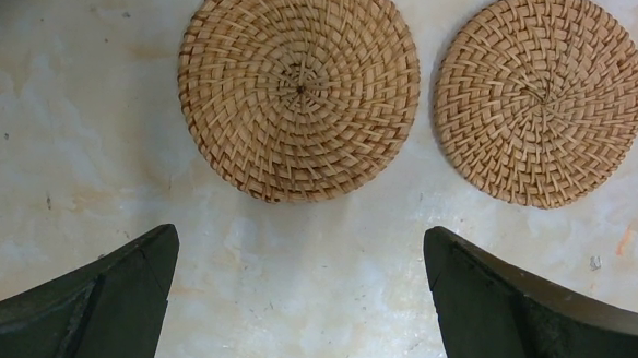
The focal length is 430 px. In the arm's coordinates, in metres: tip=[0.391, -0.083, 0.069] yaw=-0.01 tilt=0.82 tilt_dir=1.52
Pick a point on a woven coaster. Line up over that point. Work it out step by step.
Woven coaster: at (298, 62)
Going straight down, the gripper lands at: (297, 218)
Gap right in the picture ≈ 0.000 m
Gap up in the picture ≈ 0.069 m
Picture right, in the arm's axes = (cos(yaw), sin(yaw)) = (cos(-0.01), sin(-0.01)) = (1.000, -0.010)
Picture up, in the arm's axes = (-sin(yaw), cos(yaw)) = (0.010, 1.000)
Move = gap right × picture right + gap up × picture up = 0.000 × (1.000, -0.010) + 0.069 × (0.010, 1.000) = (0.001, 0.069) m
Goal = tip + move = (0.391, -0.083) + (0.001, 0.069) = (0.392, -0.014) m
Length of the move = √(0.001² + 0.069²) = 0.069 m
Lined up before the move (within 0.02 m)? 0.069 ≥ 0.02, so no
